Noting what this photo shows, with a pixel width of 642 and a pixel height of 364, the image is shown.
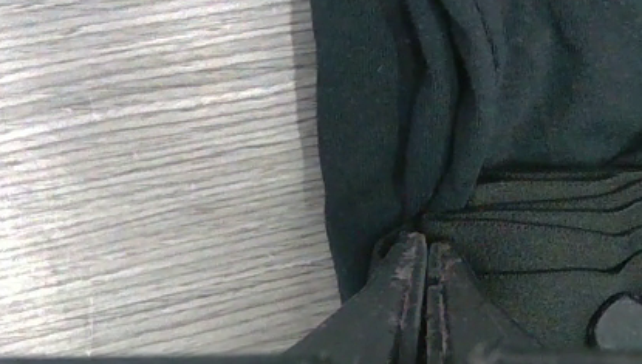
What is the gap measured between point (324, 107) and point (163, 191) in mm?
38

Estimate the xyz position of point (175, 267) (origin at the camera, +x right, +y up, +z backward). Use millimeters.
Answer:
(-30, -18, -152)

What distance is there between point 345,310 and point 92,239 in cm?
6.8

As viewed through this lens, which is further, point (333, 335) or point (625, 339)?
point (625, 339)

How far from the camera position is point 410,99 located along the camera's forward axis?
136 millimetres

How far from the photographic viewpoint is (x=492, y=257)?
139 millimetres

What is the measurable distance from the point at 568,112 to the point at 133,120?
0.090 m

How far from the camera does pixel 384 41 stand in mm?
134

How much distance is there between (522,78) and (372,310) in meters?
0.062

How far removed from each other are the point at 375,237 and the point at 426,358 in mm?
53

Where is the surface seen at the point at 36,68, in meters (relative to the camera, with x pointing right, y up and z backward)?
(-0.054, 0.022, -0.139)

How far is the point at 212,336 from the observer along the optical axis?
0.156m

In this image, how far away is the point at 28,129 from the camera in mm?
142

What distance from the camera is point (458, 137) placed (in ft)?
0.444

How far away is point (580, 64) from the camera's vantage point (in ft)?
0.440

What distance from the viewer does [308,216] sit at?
15.2 centimetres

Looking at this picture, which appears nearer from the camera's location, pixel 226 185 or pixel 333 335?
pixel 333 335

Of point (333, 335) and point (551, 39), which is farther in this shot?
point (551, 39)

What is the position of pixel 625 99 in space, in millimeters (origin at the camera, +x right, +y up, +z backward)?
(66, 18, -136)

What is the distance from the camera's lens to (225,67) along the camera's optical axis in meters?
0.143
